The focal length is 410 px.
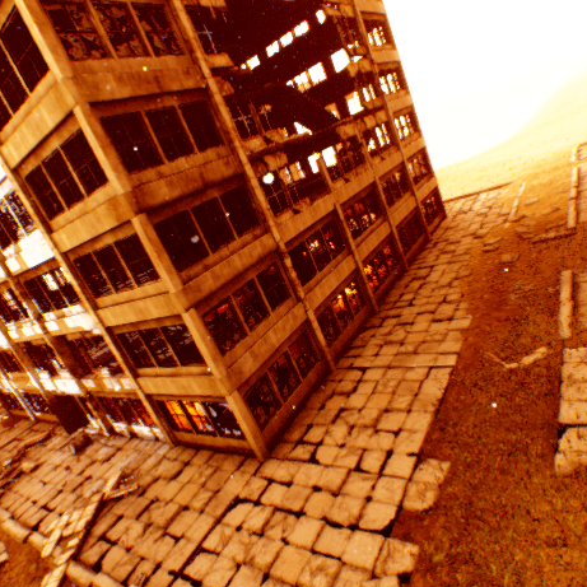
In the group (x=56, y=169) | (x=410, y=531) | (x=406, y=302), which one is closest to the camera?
(x=410, y=531)

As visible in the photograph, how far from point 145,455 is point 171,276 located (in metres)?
9.29

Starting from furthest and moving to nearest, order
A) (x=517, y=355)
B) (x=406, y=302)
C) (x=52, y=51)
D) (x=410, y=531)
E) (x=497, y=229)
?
1. (x=497, y=229)
2. (x=406, y=302)
3. (x=517, y=355)
4. (x=52, y=51)
5. (x=410, y=531)

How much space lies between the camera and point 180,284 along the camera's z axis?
1179cm

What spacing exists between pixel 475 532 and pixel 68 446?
19819mm

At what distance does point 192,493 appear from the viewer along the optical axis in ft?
43.7

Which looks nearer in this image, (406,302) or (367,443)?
(367,443)

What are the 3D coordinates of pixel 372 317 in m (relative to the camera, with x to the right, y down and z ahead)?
(3.93, 1.21, 20.46)

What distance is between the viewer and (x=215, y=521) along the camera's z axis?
11.8 metres

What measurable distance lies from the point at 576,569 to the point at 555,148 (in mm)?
46490

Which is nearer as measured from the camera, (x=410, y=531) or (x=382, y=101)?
(x=410, y=531)

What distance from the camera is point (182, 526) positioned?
12.1m

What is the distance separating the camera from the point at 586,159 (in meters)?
30.0

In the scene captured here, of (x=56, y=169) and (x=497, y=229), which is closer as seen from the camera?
(x=56, y=169)

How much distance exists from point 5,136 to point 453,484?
53.7 ft

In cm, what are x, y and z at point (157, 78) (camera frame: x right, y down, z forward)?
(-409, -645, 1216)

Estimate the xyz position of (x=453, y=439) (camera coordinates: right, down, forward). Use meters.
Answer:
(4.37, 3.99, 11.19)

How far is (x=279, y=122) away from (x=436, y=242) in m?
16.2

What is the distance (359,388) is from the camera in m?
15.1

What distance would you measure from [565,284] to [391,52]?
20162 millimetres

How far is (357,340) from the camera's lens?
1871 centimetres

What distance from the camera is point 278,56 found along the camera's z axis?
1087 inches

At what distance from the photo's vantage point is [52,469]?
1892 centimetres
